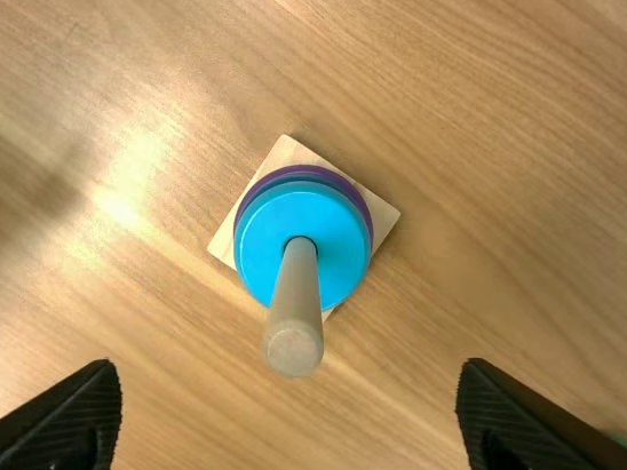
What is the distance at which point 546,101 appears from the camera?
0.892 feet

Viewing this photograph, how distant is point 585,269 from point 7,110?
14.90 inches

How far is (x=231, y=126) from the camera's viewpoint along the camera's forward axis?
270 mm

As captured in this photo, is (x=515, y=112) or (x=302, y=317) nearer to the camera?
(x=302, y=317)

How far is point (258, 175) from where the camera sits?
0.257 metres

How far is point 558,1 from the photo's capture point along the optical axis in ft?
0.862

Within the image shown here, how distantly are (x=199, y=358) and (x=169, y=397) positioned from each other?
0.035 meters

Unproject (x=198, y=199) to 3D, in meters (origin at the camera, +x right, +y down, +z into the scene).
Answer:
(-0.073, -0.022, 0.276)

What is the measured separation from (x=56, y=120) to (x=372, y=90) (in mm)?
198

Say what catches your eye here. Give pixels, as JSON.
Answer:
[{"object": "purple ring", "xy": [362, 205]}, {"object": "dark blue ring", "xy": [310, 174]}, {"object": "peg", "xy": [295, 295]}, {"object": "light blue ring", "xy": [264, 253]}]

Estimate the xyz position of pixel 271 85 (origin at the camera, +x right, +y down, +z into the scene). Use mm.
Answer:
(-26, -91, 267)

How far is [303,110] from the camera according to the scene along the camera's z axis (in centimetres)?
27.0

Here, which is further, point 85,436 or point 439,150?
point 439,150

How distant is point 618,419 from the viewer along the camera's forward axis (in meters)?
0.305

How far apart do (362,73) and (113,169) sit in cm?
16.5

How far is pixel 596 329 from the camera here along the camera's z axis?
0.295m

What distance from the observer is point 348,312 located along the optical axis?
29.0cm

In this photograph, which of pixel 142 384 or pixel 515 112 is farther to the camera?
pixel 142 384
